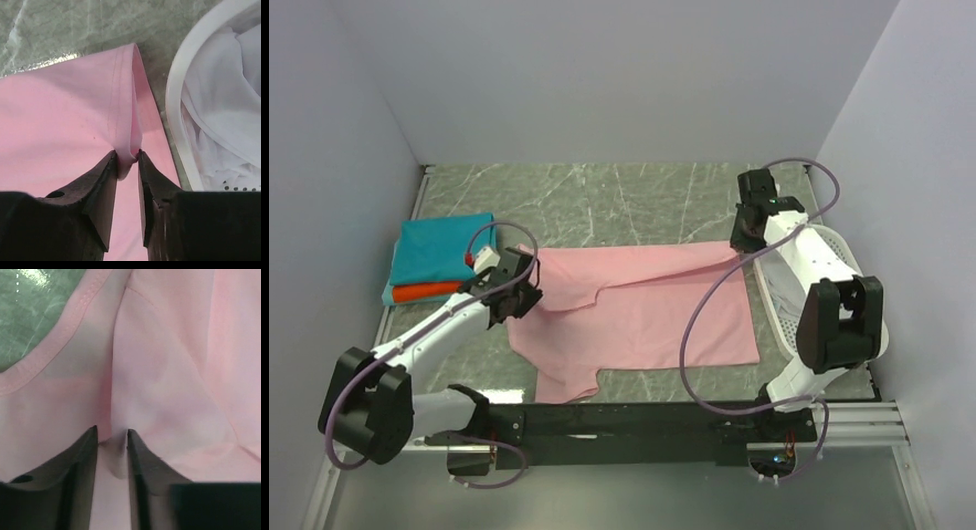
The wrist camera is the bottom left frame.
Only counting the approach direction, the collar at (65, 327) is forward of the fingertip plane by 3 in.
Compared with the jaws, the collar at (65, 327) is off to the left.
